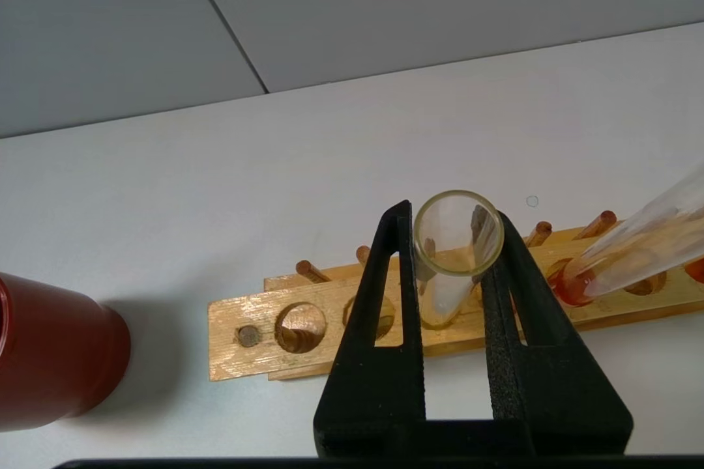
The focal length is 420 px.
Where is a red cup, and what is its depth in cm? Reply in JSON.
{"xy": [62, 334], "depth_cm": 21.9}
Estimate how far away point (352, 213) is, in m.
0.300
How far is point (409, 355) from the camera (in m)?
0.080
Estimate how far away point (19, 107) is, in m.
0.317
